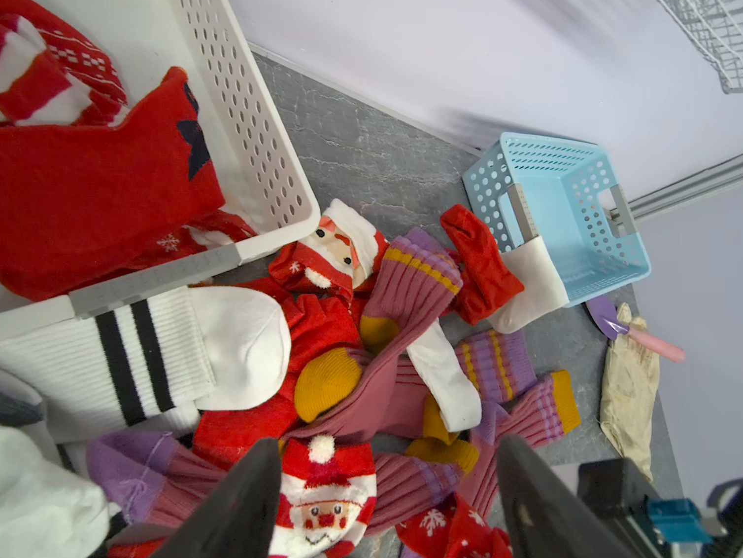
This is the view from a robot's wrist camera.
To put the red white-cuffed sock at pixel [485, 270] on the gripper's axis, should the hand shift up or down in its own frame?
down
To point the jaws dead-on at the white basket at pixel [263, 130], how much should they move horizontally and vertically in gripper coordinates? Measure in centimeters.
9.1 cm to the left / 6.1 cm up
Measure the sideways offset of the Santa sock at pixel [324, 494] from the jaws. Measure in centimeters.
4.1 cm to the left
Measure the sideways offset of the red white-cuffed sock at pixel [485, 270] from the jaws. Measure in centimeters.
11.0 cm to the right
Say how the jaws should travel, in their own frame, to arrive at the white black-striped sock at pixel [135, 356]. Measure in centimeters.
15.9 cm to the left / 5.5 cm down / 10.4 cm forward
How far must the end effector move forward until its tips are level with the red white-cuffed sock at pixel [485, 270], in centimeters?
25.3 cm
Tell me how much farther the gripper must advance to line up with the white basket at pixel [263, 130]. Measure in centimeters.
21.1 cm
